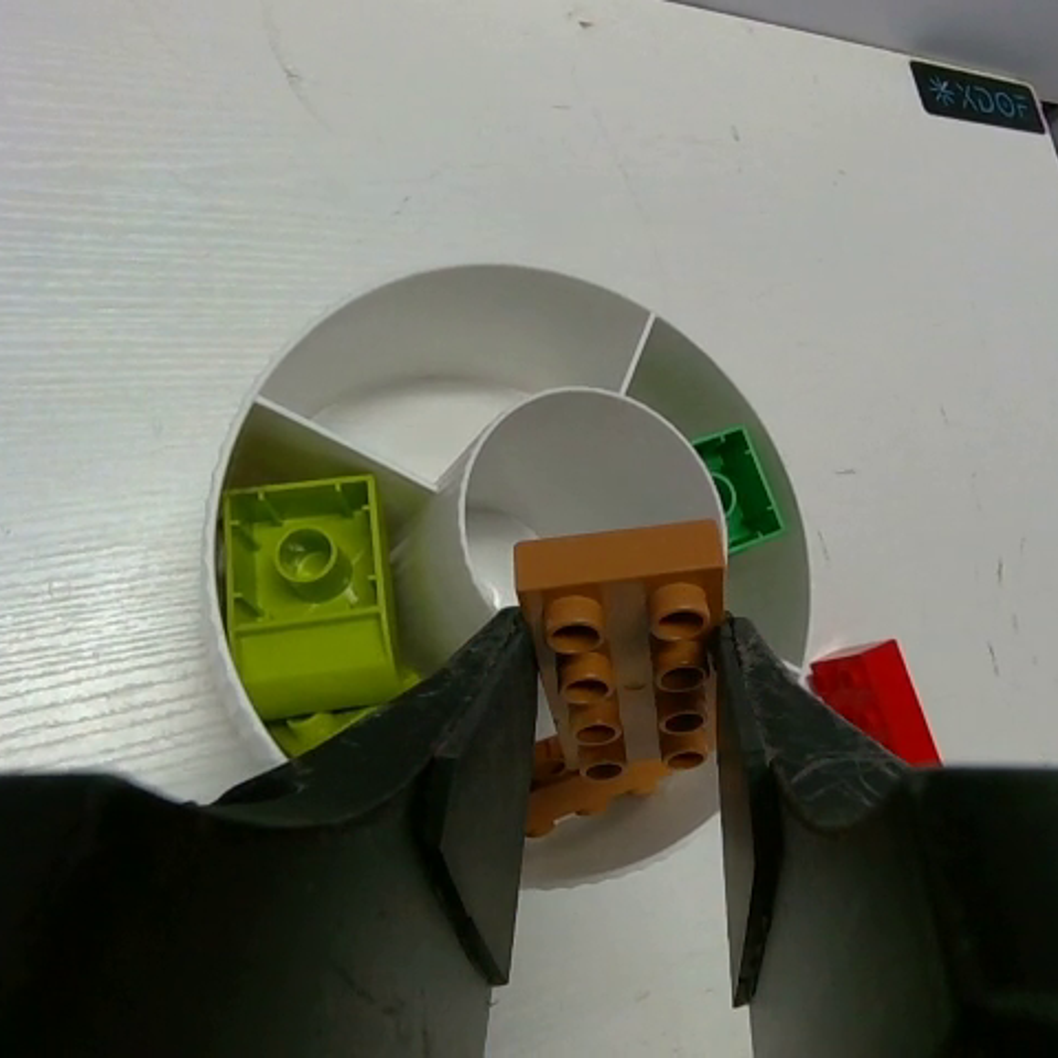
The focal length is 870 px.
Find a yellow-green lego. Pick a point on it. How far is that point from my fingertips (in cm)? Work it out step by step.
Where the fingertips would meet: pixel (629, 635), depth ≈ 14.9 cm
Yellow-green lego: pixel (311, 627), depth ≈ 18.1 cm
Forward = object depth - fingertip depth = 18.1 - 14.9 = 3.2 cm
Right of the fingertips ≈ -6.8 cm
Down from the fingertips ≈ 0.2 cm
Distance = √(forward² + right² + down²) = √(3.2² + (-6.8)² + 0.2²) = 7.5 cm
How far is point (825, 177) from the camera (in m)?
0.422
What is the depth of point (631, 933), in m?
0.285
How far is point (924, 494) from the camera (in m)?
0.401
